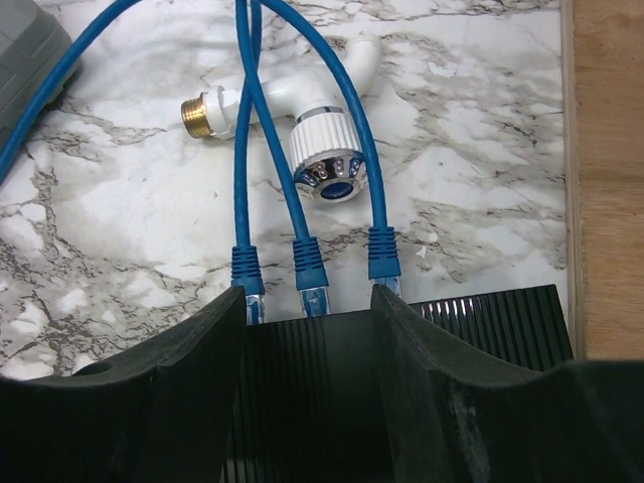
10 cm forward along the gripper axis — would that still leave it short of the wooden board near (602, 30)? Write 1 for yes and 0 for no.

1

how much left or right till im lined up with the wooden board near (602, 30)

Roughly 0.152 m right.

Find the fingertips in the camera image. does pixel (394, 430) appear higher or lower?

Pixel (394, 430) is lower in the camera image.

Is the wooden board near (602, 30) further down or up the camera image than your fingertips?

In the camera image, the wooden board near (602, 30) appears further up.

